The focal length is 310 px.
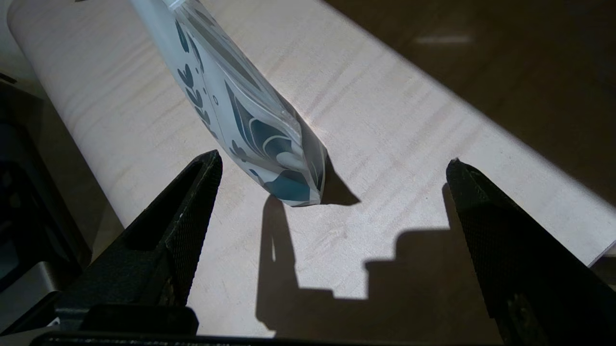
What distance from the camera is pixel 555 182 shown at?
0.456 feet

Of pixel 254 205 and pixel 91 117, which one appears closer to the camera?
pixel 254 205

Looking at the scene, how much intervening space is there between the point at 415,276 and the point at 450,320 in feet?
0.07

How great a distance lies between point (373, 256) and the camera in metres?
0.15

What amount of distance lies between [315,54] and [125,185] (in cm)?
14.7

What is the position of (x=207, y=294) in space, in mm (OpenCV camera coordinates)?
(-55, 66, 166)

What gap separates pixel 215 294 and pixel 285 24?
16.8 centimetres

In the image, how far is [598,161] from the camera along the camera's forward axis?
5.40 inches

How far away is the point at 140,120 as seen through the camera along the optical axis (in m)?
0.21

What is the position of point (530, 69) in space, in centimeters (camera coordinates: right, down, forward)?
(11.1, -5.2, 15.5)

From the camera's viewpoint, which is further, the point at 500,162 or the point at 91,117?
the point at 91,117

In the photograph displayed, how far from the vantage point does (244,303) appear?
160 mm

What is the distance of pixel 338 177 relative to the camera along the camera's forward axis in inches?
6.50

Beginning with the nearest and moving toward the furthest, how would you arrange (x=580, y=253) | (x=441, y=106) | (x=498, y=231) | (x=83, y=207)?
(x=498, y=231) < (x=580, y=253) < (x=441, y=106) < (x=83, y=207)

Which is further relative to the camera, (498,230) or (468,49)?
(468,49)

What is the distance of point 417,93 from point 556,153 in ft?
0.23

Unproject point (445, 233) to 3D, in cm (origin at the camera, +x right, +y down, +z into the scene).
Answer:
(6.4, 2.9, 14.5)

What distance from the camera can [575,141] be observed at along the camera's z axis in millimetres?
141

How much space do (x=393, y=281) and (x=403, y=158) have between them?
0.06 metres

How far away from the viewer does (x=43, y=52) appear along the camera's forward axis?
26.6cm

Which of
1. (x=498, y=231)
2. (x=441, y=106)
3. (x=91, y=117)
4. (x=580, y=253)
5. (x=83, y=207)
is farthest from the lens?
(x=83, y=207)

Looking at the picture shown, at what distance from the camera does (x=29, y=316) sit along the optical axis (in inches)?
15.96

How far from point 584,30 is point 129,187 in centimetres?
26.8
